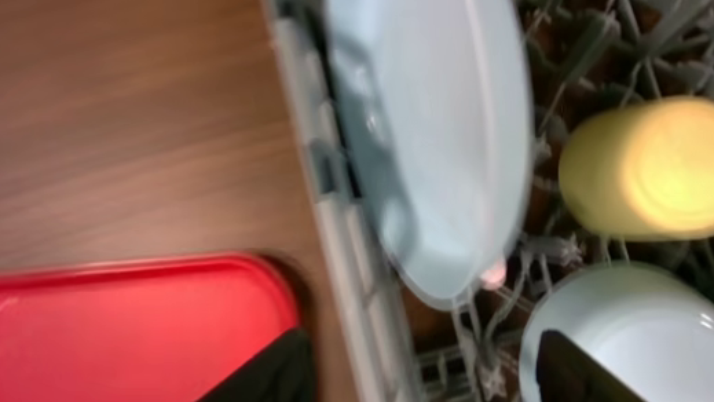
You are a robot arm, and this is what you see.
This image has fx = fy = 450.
fingertip offset to the small yellow cup	Right by 3.8 inches / up by 0.1 inches / forward by 3.8 inches
depth of the red tray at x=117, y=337	12.3 inches
the red tray lateral offset relative to the gripper	Left by 8.6 inches
